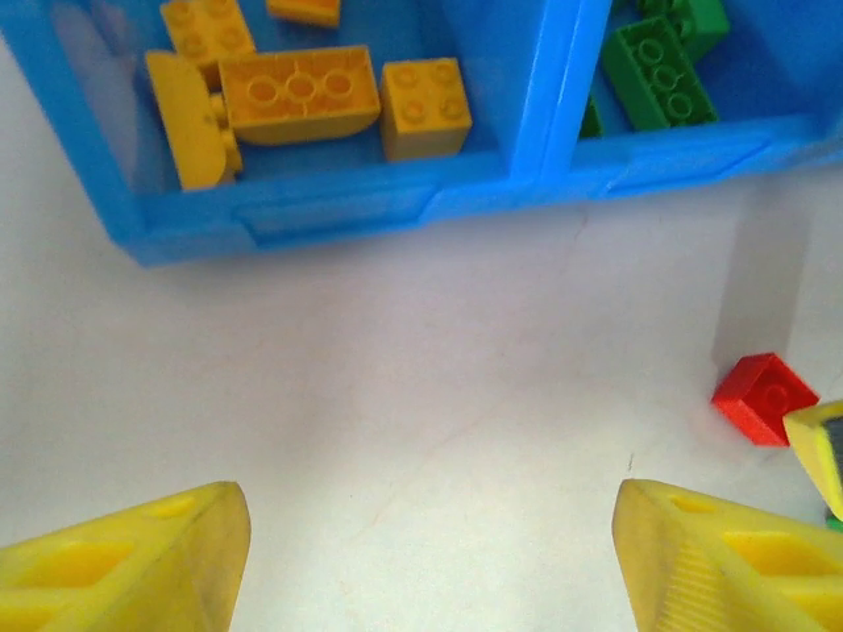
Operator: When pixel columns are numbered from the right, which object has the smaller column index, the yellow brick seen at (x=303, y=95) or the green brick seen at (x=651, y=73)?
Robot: the green brick
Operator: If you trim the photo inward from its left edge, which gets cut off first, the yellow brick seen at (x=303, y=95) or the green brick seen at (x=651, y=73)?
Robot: the yellow brick
